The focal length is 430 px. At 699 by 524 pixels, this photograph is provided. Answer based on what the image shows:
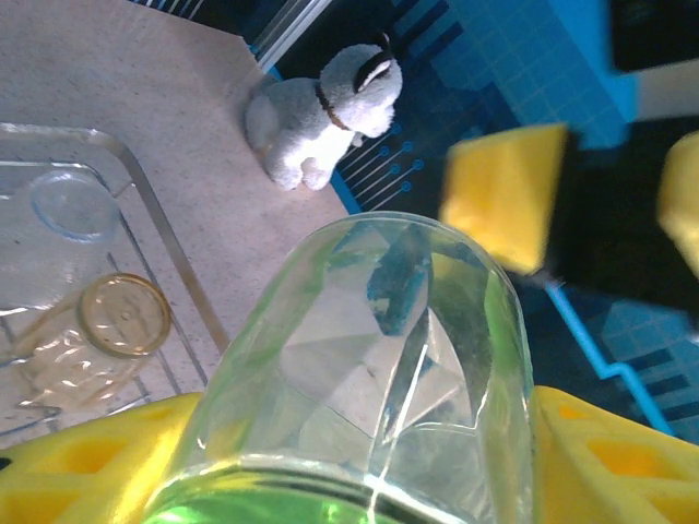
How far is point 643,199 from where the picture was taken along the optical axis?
0.15 meters

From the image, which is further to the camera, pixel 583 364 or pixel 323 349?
pixel 583 364

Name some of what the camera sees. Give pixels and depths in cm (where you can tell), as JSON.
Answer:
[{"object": "clear cup", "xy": [71, 204]}, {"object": "yellow-green cup", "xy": [371, 360], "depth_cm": 6.6}, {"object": "rack", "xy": [147, 191]}, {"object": "amber cup", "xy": [126, 314], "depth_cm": 25.5}]

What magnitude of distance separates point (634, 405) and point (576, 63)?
512mm

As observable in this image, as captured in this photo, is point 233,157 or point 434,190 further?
point 434,190

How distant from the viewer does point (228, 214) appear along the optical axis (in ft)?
1.68

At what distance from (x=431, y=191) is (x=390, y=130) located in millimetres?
129

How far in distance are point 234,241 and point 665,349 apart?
0.62m

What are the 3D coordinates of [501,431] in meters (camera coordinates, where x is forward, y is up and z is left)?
(0.069, -0.028, -0.025)

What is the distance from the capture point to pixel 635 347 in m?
0.62

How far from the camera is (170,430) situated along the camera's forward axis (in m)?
0.07

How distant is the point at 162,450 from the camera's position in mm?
71

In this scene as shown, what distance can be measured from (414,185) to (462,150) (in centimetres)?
61.5

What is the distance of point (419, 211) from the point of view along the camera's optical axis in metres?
0.74

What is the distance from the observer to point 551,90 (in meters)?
0.61

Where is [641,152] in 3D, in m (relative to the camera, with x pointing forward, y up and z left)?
(0.156, 0.040, -0.108)

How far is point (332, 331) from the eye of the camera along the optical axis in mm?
70
